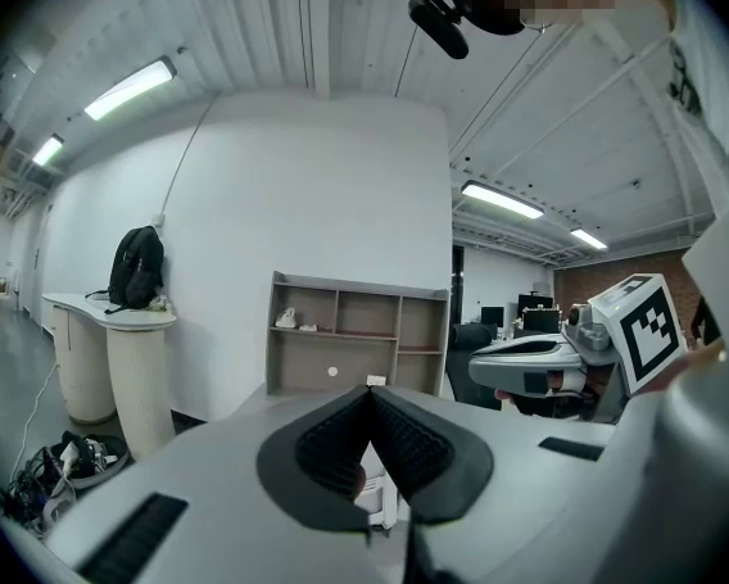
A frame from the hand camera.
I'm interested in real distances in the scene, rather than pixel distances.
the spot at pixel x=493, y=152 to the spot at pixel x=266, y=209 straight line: 231.5 cm
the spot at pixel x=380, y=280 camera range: 106.5 cm
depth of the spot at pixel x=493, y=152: 158.4 cm
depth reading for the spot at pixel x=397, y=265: 107.8 cm
